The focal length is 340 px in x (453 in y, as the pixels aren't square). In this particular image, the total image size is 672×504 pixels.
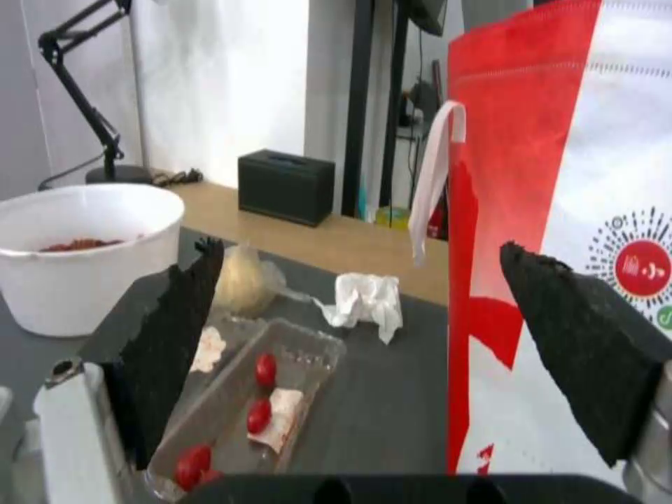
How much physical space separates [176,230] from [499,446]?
417 mm

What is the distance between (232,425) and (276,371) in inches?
2.46

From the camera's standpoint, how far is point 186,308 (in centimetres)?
9.5

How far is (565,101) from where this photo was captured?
0.184 meters

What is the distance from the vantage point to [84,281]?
37.3cm

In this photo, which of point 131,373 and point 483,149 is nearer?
point 131,373

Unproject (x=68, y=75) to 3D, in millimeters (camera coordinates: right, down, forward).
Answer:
(-665, -328, 838)

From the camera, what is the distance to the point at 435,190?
11.28 inches

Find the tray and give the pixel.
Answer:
(260, 399)

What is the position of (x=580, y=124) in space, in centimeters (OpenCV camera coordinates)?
(12.8, -5.1, 18.0)

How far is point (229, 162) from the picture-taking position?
3.161 feet

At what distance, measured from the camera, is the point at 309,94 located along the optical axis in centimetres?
85.3

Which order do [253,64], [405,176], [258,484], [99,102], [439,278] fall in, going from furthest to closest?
1. [405,176]
2. [99,102]
3. [253,64]
4. [439,278]
5. [258,484]

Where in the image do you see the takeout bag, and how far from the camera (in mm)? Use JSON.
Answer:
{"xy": [560, 176], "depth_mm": 187}

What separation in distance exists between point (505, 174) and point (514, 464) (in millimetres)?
137

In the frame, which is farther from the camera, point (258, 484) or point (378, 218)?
point (378, 218)

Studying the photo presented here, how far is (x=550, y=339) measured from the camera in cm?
9.8

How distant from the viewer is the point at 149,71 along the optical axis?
1.000m

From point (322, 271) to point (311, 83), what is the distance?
1.395ft
